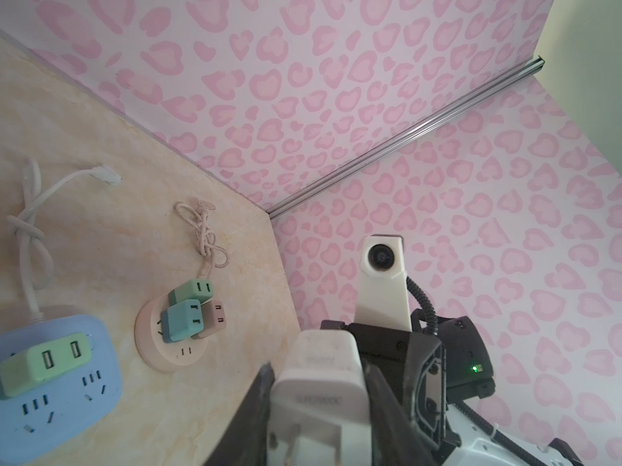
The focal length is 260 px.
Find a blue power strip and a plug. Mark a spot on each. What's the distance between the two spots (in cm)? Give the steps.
Blue power strip: pixel (13, 429), depth ≈ 19.7 cm
Plug: pixel (41, 363), depth ≈ 19.2 cm
Gap in the image plane ≈ 5.6 cm
Depth gap = 19.7 - 19.2 = 0.5 cm
Total distance = sqrt(gap in the image plane^2 + depth gap^2) = sqrt(5.6^2 + 0.5^2) = 5.6 cm
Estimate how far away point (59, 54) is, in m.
0.404
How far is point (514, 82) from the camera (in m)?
0.798
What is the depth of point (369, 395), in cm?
7.8
